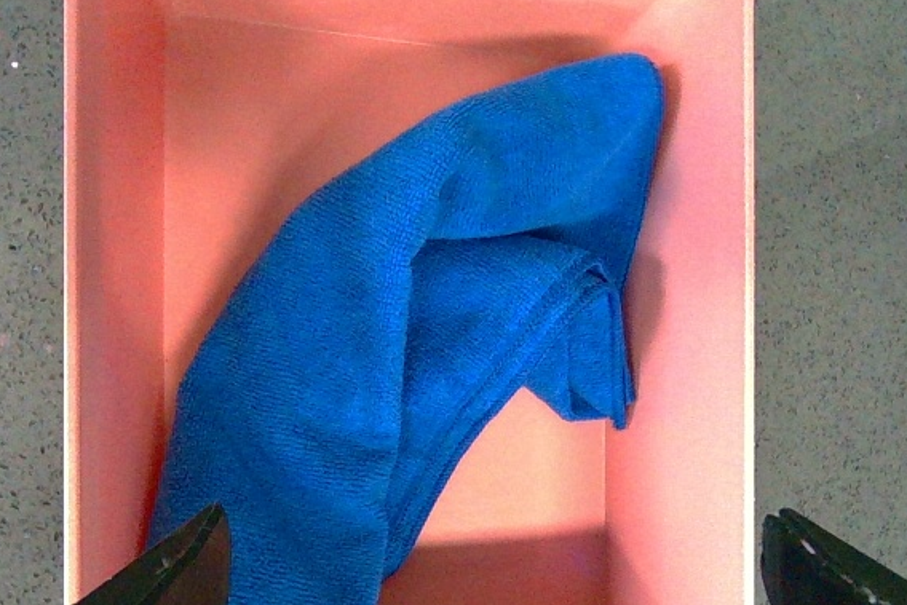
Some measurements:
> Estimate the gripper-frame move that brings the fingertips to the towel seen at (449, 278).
0.1 inches left, then 1.2 inches down, then 7.3 inches forward
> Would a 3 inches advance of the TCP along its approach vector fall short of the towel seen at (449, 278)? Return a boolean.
true
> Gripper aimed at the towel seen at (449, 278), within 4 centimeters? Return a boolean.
true
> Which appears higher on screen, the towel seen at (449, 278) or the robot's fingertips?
the towel seen at (449, 278)
